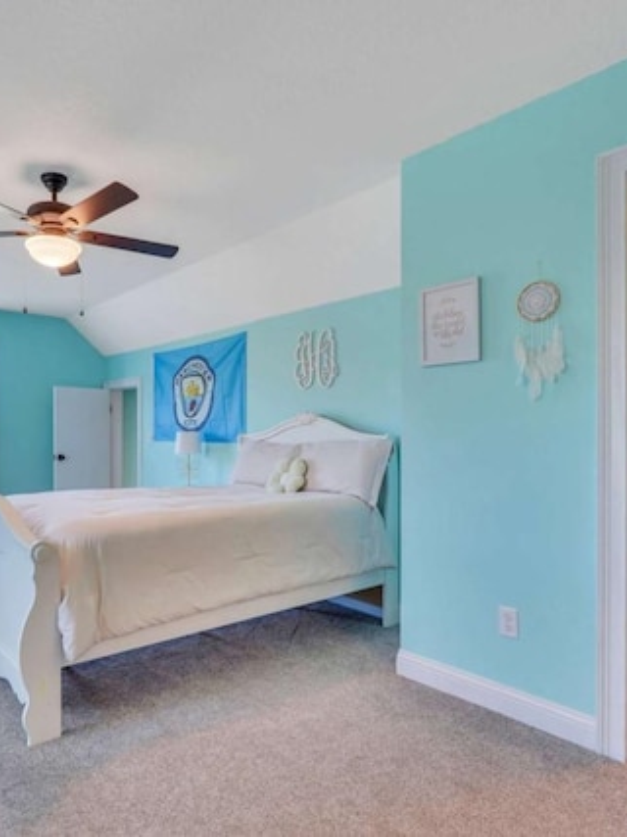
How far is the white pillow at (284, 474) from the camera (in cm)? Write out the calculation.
Opposite edges: (267, 482), (306, 481)
True size: about 26.4 cm
Size in the image = sqrt((306 - 267)^2 + (482 - 481)^2) = 39 px
Focal length: about 570 px
Depth = focal length * true size / size in the image = 570 * 26.4 / 39 = 385.8 cm
